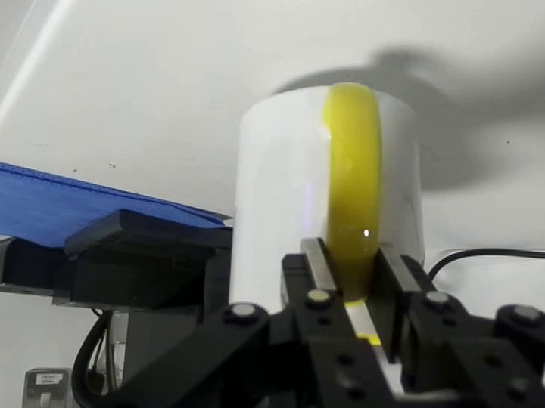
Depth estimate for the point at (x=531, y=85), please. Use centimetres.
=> Roughly 24.0 centimetres.
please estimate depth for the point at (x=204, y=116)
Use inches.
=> Close to 10.9 inches.
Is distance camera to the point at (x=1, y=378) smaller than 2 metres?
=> yes
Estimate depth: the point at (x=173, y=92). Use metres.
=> The depth is 0.252 metres.
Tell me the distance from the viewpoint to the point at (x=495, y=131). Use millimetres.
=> Roughly 285 millimetres from the viewpoint.
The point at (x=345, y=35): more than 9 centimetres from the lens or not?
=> yes
